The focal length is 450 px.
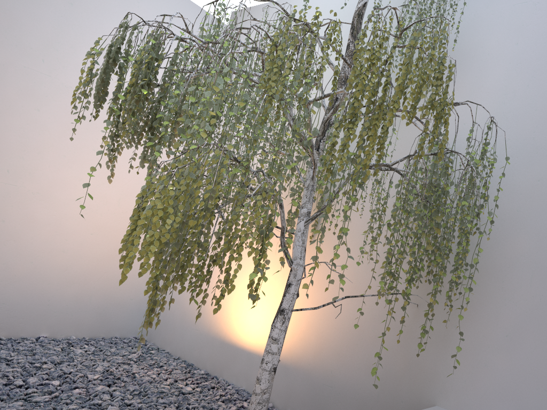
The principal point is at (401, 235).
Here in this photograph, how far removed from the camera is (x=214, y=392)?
325 cm

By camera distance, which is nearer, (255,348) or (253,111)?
(253,111)

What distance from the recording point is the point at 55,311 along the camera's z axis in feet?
12.2

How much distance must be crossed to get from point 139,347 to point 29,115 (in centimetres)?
287

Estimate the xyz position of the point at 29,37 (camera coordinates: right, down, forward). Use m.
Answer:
(-2.78, -1.48, 3.34)

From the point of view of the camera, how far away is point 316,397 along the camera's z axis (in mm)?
3049

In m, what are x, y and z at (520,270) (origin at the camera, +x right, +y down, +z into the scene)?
(0.67, 0.19, 2.47)

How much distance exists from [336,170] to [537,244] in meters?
1.16

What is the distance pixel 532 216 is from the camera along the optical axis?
8.20 feet

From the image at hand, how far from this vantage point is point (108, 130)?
3.86m

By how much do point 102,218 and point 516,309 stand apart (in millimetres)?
3598

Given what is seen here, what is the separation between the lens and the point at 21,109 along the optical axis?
3.36 m

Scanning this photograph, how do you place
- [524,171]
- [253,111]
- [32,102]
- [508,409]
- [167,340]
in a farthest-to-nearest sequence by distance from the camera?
[167,340] → [32,102] → [524,171] → [508,409] → [253,111]

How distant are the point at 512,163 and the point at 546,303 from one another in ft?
2.74

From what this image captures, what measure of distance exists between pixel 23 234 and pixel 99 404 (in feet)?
5.80

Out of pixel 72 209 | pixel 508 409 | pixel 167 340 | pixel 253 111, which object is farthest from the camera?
pixel 167 340

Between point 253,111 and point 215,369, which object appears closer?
point 253,111

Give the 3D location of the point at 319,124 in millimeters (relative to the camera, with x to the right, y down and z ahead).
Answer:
(-657, -888, 3582)

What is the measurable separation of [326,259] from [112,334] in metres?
2.37

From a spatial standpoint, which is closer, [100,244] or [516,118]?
[516,118]

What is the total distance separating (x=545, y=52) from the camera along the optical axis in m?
2.66

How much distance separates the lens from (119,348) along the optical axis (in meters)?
3.84

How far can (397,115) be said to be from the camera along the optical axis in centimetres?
267
